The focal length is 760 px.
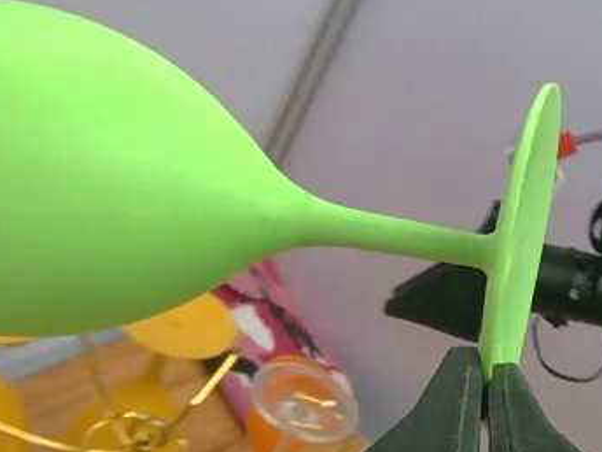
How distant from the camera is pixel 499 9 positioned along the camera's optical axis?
863 millimetres

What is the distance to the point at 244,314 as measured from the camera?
1.024 m

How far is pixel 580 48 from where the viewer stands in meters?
0.817

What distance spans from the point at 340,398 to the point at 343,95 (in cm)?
57.5

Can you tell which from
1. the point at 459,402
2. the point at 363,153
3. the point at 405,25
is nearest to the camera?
the point at 459,402

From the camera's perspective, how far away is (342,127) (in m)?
1.011

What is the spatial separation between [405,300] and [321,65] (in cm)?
49.4

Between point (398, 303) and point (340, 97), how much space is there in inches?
18.58

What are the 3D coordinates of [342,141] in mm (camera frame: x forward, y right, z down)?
(1015, 57, -111)

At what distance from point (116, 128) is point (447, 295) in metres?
0.442

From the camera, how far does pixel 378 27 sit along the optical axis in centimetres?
95.4

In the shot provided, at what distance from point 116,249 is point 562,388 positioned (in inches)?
33.50

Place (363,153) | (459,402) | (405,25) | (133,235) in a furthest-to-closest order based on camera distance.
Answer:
(363,153) > (405,25) > (133,235) > (459,402)

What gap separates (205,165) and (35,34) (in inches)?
1.72

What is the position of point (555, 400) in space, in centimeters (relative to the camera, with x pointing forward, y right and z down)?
(91.5, 32.2, 22.3)

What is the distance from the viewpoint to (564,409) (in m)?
0.911

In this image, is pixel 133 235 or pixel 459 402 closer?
pixel 459 402

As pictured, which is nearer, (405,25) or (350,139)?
(405,25)

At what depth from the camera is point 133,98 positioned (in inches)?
6.66

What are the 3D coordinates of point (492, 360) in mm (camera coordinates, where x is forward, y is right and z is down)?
(142, 37, 26)

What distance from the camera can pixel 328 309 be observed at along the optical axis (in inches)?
42.68

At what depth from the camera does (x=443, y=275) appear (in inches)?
22.67

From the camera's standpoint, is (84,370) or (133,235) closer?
(133,235)
